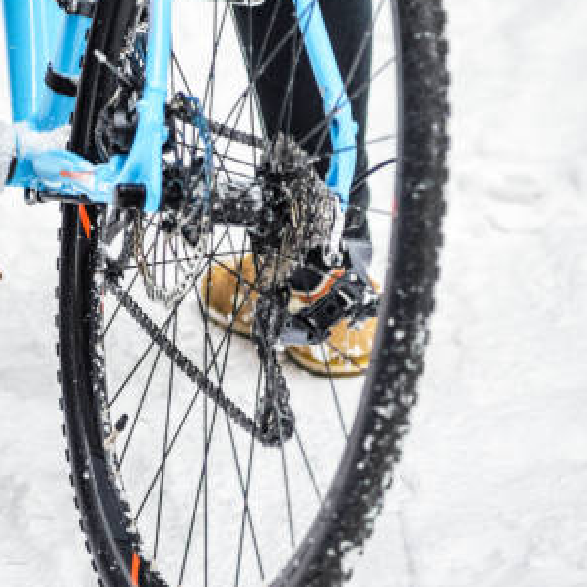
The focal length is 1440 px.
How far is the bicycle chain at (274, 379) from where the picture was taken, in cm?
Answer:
121
